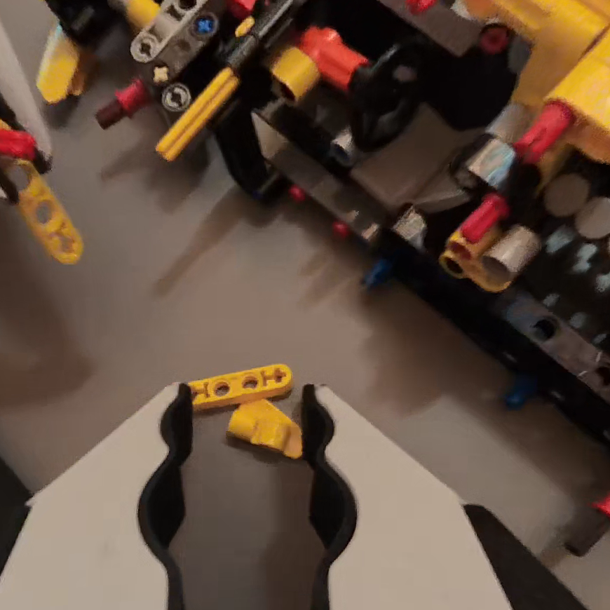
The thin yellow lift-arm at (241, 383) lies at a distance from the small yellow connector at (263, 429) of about 0.6 inches.
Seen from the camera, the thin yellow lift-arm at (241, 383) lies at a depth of 6.1 inches.
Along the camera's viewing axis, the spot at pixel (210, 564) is 5.6 inches out.
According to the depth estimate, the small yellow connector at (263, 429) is 5.8 inches from the camera.
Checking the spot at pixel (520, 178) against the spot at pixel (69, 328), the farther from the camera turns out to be the spot at pixel (69, 328).
